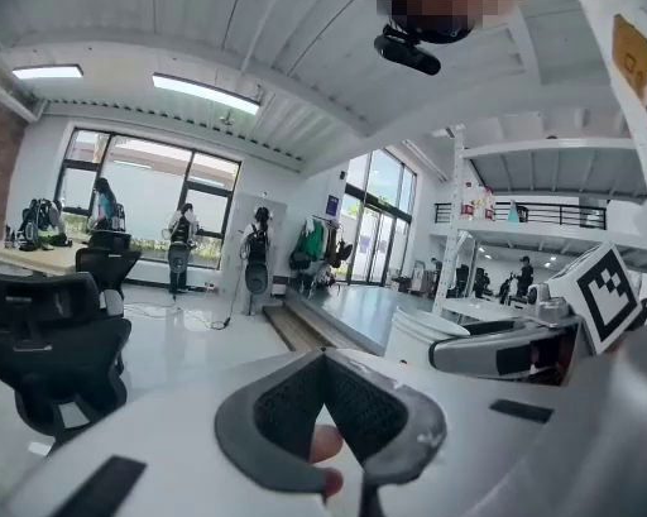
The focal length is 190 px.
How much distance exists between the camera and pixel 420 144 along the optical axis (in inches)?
202.09

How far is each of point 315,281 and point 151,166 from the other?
383.0 centimetres

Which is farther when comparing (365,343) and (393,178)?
(393,178)

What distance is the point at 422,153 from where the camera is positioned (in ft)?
17.55

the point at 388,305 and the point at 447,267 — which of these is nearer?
the point at 447,267

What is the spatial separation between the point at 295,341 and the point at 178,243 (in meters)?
2.20

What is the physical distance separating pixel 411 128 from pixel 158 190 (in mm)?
4028

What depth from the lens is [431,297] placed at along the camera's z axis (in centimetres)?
595.2

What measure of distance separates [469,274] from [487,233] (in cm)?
56.8

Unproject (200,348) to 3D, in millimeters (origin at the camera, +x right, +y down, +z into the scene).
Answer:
(-1197, 880, 1563)

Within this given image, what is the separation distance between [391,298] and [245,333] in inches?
139.75

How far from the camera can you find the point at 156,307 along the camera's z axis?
1.98 m

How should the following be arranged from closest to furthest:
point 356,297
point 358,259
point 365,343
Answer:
point 365,343, point 356,297, point 358,259

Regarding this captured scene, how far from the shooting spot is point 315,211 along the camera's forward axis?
4.16 m

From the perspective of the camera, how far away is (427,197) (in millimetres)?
6965

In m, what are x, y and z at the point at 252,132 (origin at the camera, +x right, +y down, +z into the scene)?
(-1.205, -2.155, 2.772)

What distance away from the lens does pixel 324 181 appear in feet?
13.73

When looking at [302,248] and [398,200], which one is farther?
[398,200]

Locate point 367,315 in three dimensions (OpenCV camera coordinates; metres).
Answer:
(0.676, 0.882, 2.852)

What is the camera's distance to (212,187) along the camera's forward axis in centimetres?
318.9

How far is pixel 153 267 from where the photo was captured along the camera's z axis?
2.58m

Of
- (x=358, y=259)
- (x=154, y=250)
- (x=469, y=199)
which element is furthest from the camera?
(x=358, y=259)

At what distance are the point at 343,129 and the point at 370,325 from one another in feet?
9.17
